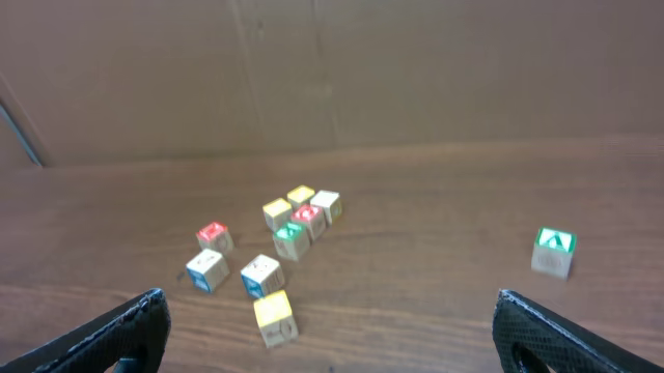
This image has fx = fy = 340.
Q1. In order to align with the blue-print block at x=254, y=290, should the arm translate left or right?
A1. left

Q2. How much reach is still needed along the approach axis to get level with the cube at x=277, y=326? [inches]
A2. 5.4

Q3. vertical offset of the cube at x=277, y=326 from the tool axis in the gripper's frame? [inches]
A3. down: 6.2

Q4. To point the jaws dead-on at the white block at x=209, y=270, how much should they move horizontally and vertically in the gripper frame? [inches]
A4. left: 5.1 and down: 6.3

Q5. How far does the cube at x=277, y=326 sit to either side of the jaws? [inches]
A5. left: 1.8

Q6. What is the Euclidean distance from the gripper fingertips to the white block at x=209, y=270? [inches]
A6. 11.7

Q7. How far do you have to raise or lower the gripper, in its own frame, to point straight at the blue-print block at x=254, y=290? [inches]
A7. down: 6.6

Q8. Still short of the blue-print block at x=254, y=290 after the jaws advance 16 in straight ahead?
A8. no

